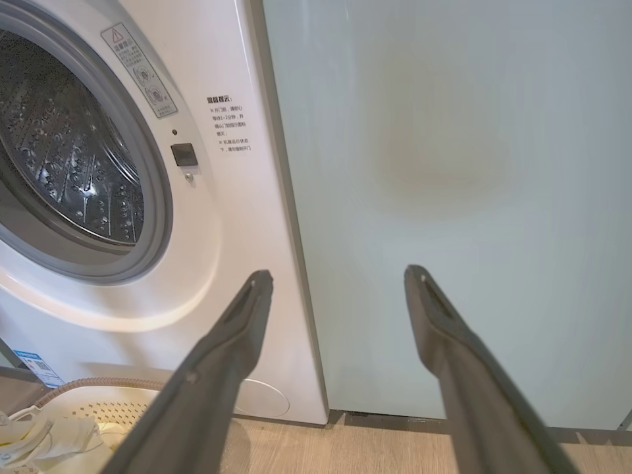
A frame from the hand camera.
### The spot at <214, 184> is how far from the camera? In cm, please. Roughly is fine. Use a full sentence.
In camera coordinates, the spot at <214, 184> has a depth of 33 cm.

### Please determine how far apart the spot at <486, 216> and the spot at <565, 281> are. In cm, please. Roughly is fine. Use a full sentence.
The 3D distance between the spot at <486, 216> and the spot at <565, 281> comes to 11 cm.

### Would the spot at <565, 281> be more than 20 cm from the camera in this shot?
Yes

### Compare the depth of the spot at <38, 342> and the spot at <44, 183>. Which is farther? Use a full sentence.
Checking the spot at <38, 342> against the spot at <44, 183>, the farther from the camera turns out to be the spot at <38, 342>.

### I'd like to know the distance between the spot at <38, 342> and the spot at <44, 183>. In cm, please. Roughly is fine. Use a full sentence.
In the real scene, the spot at <38, 342> and the spot at <44, 183> are separated by 28 cm, point to point.

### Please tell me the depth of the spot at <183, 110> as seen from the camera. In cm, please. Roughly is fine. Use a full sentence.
The scene depth at the spot at <183, 110> is 30 cm.

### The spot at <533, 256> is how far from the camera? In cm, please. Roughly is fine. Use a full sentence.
The spot at <533, 256> has a depth from the camera of 29 cm.

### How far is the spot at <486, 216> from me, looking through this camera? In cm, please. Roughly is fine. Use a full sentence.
The estimated depth of the spot at <486, 216> from the camera is 28 cm.

